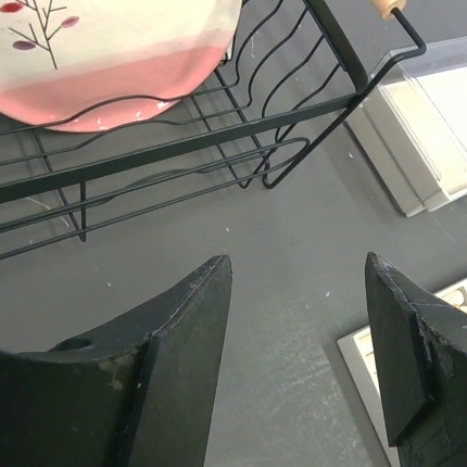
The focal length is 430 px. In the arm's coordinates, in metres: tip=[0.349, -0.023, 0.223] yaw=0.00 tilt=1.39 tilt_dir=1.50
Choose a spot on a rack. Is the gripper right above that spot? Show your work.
Rack: pixel (25, 188)
Spot straight below the gripper: (204, 360)
Error right in the picture ≈ -0.105 m
Error up in the picture ≈ 0.039 m
Picture right, in the arm's axes = (cos(yaw), sin(yaw)) = (cos(0.00), sin(0.00)) = (1.000, 0.000)
Picture up, in the arm's axes = (-sin(yaw), cos(yaw)) = (0.000, 1.000)
Move = error right × picture right + error up × picture up = -0.105 × (1.000, 0.000) + 0.039 × (0.000, 1.000) = (-0.105, 0.039) m
Goal = tip + move = (0.349, -0.023) + (-0.105, 0.039) = (0.244, 0.016) m
Distance to move = √((-0.105)² + 0.039²) = 0.112 m
Lined up (within 0.02 m)? 0.112 ≥ 0.02, so no
